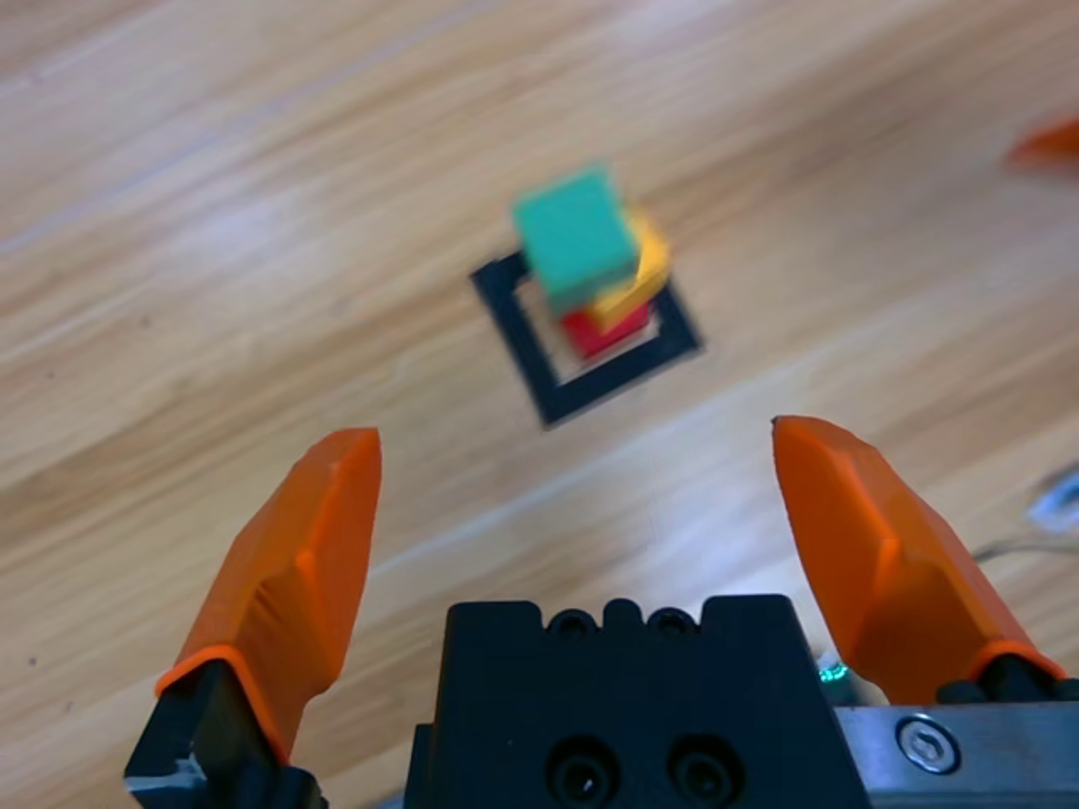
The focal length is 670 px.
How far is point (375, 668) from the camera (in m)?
0.36
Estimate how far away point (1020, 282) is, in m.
0.36
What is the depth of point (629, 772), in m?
0.06
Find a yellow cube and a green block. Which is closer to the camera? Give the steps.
Yellow cube: pixel (624, 299), depth: about 30.4 cm
Green block: pixel (579, 243), depth: about 26.2 cm
Comparison: 26.2 < 30.4
Closer: green block
